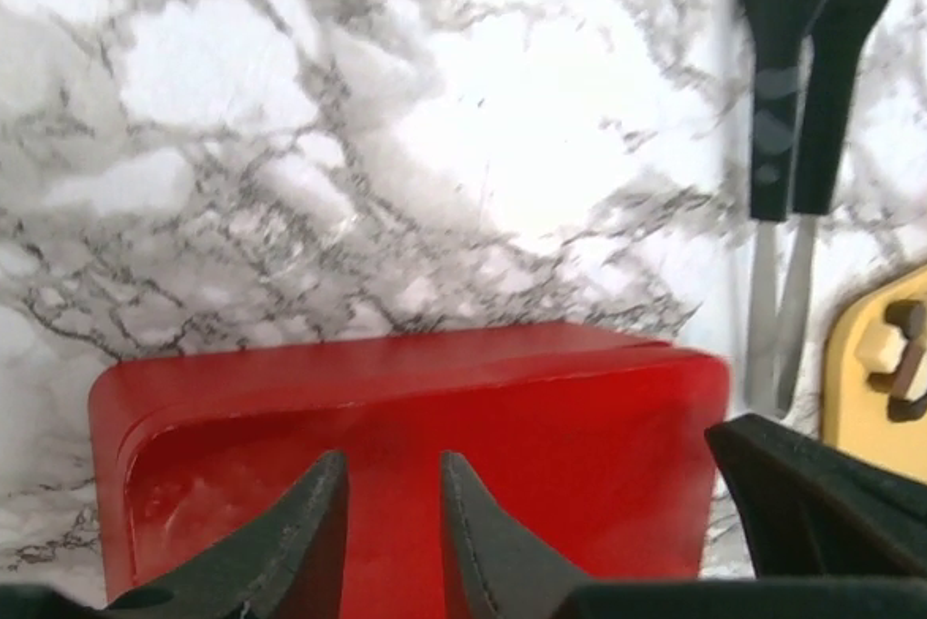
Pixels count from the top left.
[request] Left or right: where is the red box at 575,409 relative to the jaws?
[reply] right
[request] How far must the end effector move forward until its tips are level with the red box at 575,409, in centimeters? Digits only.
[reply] 4.3
